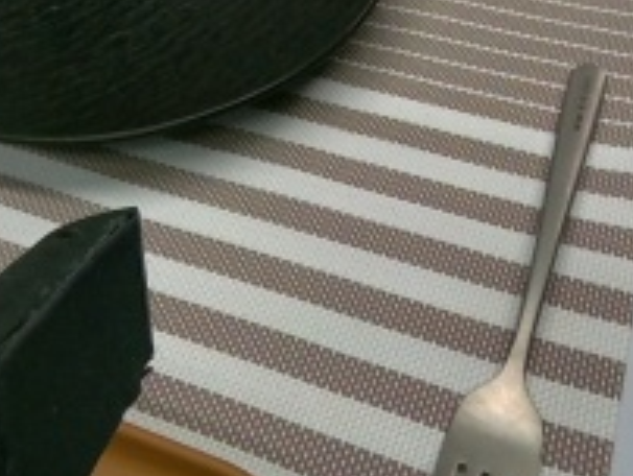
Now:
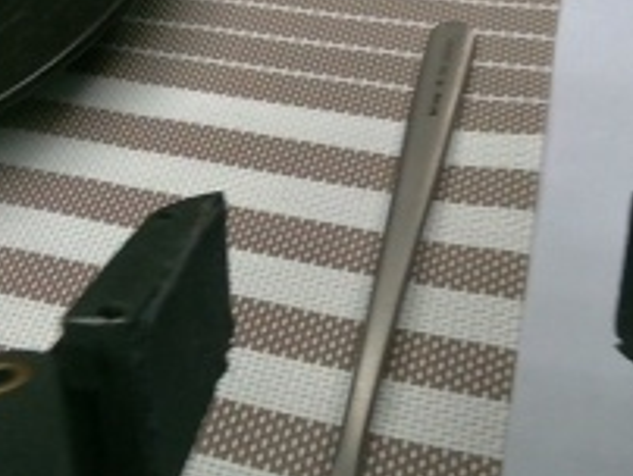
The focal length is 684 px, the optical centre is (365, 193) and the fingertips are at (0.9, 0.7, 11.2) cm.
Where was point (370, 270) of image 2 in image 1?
[530, 231]
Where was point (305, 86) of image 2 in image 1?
[476, 100]
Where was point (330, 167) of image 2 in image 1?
[498, 159]
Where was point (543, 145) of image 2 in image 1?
out of view
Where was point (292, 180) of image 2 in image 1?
[470, 166]
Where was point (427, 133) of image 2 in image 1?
[572, 142]
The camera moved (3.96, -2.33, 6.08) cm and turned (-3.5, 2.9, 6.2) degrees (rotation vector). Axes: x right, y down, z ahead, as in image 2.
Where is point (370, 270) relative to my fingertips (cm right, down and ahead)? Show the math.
Same point in image 1: (530, 231)
Lens distortion: small
Corrected for the turn = (530, 231) rotated by (3.5, -2.9, -6.2) degrees = (495, 173)
Shift in x = 495 - 370 = 125 px
Pixels from centre = 495 - 365 = 130 px
Depth = (focal length * move right - pixels from centre * move ahead) / shift = (684 * 3.96 - 130 * 6.08) / 125 = (2708.64 - 790.4) / 125 = 1918.24 / 125 = 15.3 cm
Right of the camera = (x - centre x) * depth / focal length = (370 - 365) * 15.3 / 684 = 0.1 cm
Down from the camera = (y - centre y) * depth / focal length = (270 - 193) * 15.3 / 684 = 1.7 cm
From the fingertips = (right, down, depth) - fingertips = (0.1, 1.7, 15.3) - (0.9, 0.7, 11.2) = (-0.8, 1.0, 4.1) cm
Is that point where the fingertips would close? no
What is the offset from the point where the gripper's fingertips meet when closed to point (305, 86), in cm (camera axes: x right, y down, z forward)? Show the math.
Same point in image 1: (476, 100)
Lens distortion: small
Corrected for the turn = (476, 100) rotated by (3.5, -2.9, -6.2) degrees = (429, 48)
Shift in x = 429 - 305 = 124 px
Pixels from centre = 429 - 365 = 64 px
Depth = (focal length * move right - pixels from centre * move ahead) / shift = (684 * 3.96 - 64 * 6.08) / 124 = (2708.64 - 389.12) / 124 = 2319.52 / 124 = 18.7 cm
Right of the camera = (x - centre x) * depth / focal length = (305 - 365) * 18.7 / 684 = -1.6 cm
Down from the camera = (y - centre y) * depth / focal length = (86 - 193) * 18.7 / 684 = -2.9 cm
From the fingertips = (right, down, depth) - fingertips = (-1.6, -2.9, 18.7) - (0.9, 0.7, 11.2) = (-2.5, -3.6, 7.5) cm
Is that point where the fingertips would close? no
